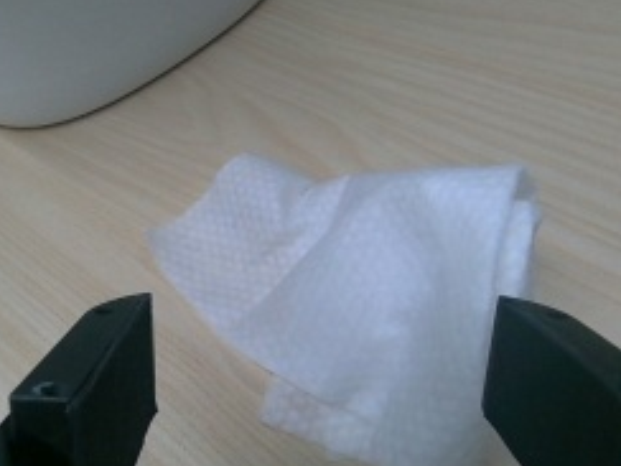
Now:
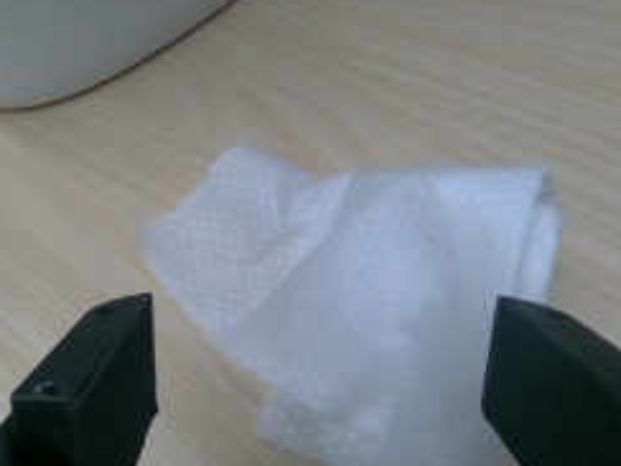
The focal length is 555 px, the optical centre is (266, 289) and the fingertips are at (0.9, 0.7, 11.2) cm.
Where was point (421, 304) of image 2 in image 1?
[410, 294]
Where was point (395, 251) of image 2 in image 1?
[386, 246]
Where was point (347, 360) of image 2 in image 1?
[343, 348]
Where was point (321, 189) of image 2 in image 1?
[320, 193]
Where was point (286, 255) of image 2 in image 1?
[287, 255]
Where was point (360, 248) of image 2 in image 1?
[354, 244]
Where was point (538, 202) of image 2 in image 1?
[515, 197]
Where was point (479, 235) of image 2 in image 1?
[461, 228]
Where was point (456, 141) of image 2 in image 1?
[447, 147]
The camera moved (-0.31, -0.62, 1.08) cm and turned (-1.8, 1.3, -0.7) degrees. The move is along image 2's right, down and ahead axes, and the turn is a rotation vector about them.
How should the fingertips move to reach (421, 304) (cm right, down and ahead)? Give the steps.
Same point in image 1: (410, 294)
Lens distortion: small
With the camera's turn undone = (410, 294) rotated by (1.8, -1.3, 0.7) degrees = (397, 278)
Parallax in y = 278 − 304 = -26 px
Pixels from centre = 278 − 289 = -11 px
Depth = (focal length × move down − pixels from centre × move ahead) / parallax = (555 × (-0.62) − (-11) × 1.08) / (-26) = (-344.1 − (-11.88)) / (-26) = -332.22 / (-26) = 12.8 cm
Right of the camera = (x − centre x) × depth / focal length = (421 − 266) × 12.8 / 555 = 3.6 cm
Down from the camera = (y − centre y) × depth / focal length = (304 − 289) × 12.8 / 555 = 0.3 cm
From the fingertips = (right, down, depth) − fingertips = (3.6, 0.3, 12.8) − (0.9, 0.7, 11.2) = (2.7, -0.4, 1.6) cm
Is that point where the fingertips would close? no
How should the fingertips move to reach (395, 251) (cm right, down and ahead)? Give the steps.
Same point in image 1: (386, 246)
Lens distortion: small
With the camera's turn undone = (386, 246) rotated by (1.8, -1.3, 0.7) degrees = (374, 230)
Parallax in x = 374 − 395 = -21 px
Pixels from centre = 374 − 266 = 108 px
Depth = (focal length × move right − pixels from centre × move ahead) / parallax = (555 × (-0.31) − 108 × 1.08) / (-21) = (-172.05 − 116.64) / (-21) = -288.69 / (-21) = 13.7 cm
Right of the camera = (x − centre x) × depth / focal length = (395 − 266) × 13.7 / 555 = 3.2 cm
Down from the camera = (y − centre y) × depth / focal length = (251 − 289) × 13.7 / 555 = -0.9 cm
From the fingertips = (right, down, depth) − fingertips = (3.2, -0.9, 13.7) − (0.9, 0.7, 11.2) = (2.3, -1.6, 2.5) cm
Is that point where the fingertips would close? no
